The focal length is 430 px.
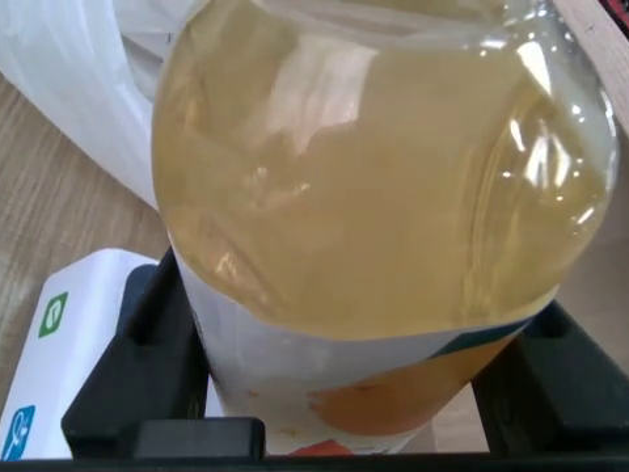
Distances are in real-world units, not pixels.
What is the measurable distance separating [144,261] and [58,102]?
0.336 ft

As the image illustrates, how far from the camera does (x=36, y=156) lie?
0.210 meters

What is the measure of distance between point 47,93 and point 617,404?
24.5 cm

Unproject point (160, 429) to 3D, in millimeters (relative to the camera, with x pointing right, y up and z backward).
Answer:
(-23, -28, -62)

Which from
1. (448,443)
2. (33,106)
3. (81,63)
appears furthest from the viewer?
(448,443)

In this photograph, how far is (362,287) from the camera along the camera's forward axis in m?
0.062

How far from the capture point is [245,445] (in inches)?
2.40

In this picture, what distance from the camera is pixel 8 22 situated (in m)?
0.186

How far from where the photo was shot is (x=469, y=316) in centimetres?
6.2

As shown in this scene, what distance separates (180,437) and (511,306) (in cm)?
5.2

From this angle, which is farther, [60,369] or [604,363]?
[60,369]

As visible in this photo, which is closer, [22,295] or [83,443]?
[83,443]

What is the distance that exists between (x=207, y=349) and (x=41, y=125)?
0.666 ft

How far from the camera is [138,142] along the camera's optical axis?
196 millimetres

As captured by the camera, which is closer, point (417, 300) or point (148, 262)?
point (417, 300)

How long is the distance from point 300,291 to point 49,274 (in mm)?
181

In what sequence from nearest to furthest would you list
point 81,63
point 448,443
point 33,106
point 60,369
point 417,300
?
point 417,300 → point 60,369 → point 81,63 → point 33,106 → point 448,443

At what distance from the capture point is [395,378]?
0.070 metres

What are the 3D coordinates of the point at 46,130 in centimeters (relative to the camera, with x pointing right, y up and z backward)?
(-14.3, 5.7, -22.0)

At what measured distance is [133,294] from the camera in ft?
0.540

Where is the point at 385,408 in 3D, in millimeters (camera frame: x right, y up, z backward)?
(13, -32, -80)

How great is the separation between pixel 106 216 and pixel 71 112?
0.187ft

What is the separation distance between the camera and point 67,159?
22.4 centimetres
